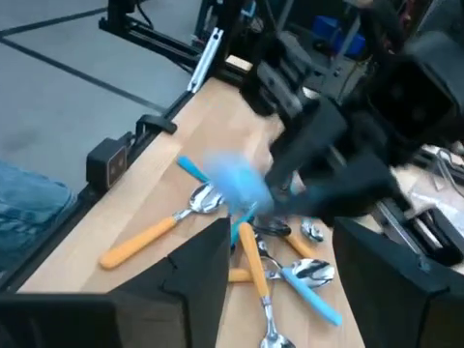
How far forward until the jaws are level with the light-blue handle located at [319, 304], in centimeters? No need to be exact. 18
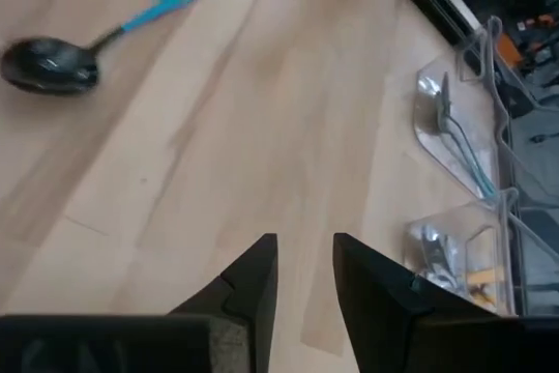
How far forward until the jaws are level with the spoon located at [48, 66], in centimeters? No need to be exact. 10
